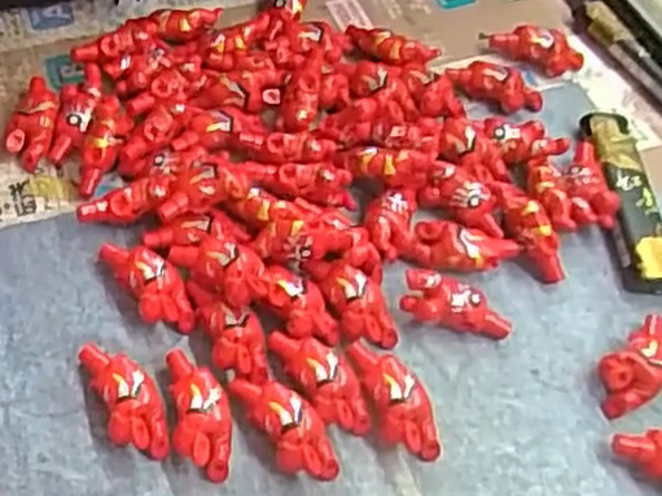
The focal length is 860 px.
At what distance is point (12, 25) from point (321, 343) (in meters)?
0.20

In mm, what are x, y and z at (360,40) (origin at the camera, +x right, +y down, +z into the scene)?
(13, -93, 385)

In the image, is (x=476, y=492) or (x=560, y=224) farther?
(x=560, y=224)

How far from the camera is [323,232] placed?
31.4 centimetres

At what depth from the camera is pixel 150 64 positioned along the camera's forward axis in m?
0.35

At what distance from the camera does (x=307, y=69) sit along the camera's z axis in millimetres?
351

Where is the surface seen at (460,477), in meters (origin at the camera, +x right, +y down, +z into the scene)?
(0.040, 0.074, 0.308)

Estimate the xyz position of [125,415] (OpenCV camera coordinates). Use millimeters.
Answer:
(-67, 54, 277)

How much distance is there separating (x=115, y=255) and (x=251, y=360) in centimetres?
6.1

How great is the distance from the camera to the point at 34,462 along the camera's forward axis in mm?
273

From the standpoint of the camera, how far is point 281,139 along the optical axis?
1.107 ft

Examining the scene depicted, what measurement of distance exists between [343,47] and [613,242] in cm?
13.5

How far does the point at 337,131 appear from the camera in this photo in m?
0.34

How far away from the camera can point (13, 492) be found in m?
0.27

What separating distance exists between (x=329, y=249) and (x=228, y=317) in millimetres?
46

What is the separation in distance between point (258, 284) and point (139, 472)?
7.3 centimetres

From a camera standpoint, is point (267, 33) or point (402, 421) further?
point (267, 33)

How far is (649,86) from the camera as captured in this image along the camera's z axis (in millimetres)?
411

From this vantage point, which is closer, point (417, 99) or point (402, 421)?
point (402, 421)

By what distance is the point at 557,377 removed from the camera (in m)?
0.33

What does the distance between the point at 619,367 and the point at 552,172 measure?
79 mm
